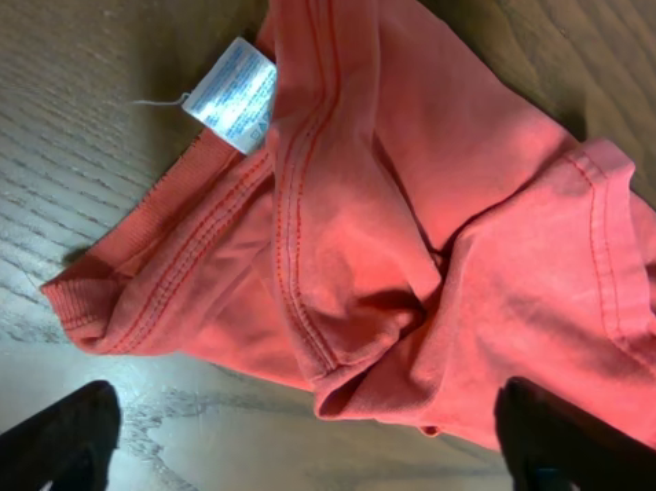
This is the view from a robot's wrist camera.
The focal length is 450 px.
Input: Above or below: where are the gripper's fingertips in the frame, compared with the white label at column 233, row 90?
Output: Below.
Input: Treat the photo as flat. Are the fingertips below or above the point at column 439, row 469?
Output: Above.
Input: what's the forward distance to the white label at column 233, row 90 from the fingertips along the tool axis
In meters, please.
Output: ~0.09 m.
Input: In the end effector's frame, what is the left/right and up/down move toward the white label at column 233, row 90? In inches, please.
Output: Left: 1 in, then up: 2 in.
